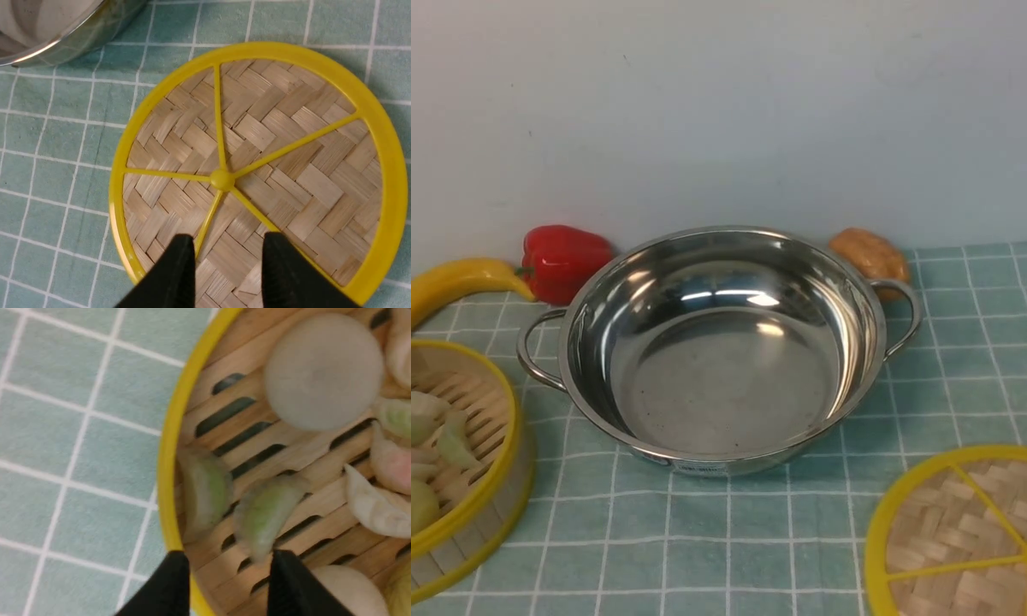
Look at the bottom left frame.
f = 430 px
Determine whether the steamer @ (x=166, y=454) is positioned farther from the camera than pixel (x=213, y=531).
nope
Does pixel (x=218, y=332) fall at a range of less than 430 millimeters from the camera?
yep
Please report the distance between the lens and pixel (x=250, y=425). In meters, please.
0.225
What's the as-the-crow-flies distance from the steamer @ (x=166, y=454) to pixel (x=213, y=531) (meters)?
0.056
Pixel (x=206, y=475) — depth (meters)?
0.208
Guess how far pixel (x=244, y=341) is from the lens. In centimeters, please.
22.1
